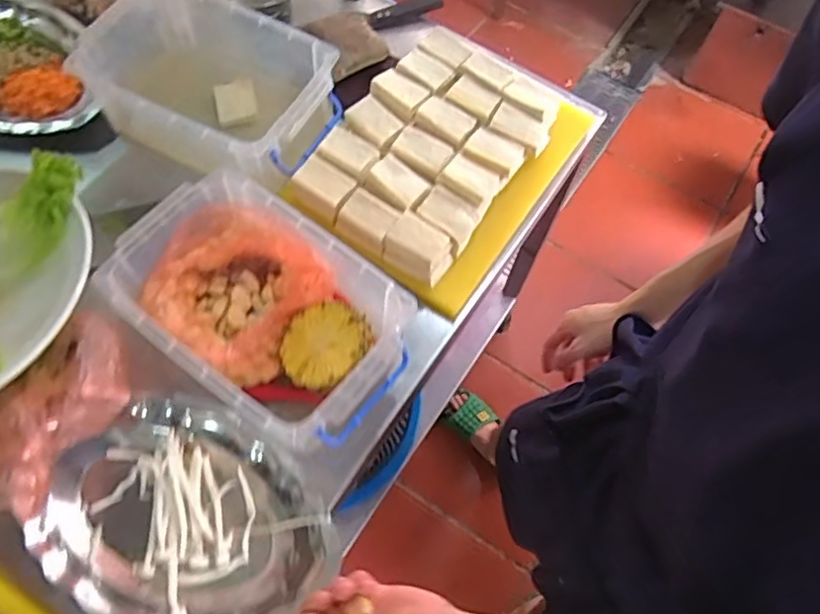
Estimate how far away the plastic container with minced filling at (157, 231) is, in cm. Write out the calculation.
Edge pixels: (142, 216), (382, 398)
Real span ≈ 35.3 cm
Apparent span = sqrt((382 - 142)^2 + (398 - 216)^2) = 301 px
Focal length ≈ 630 px
Distance = focal length * real span / apparent span = 630 * 35.3 / 301 = 73.9 cm
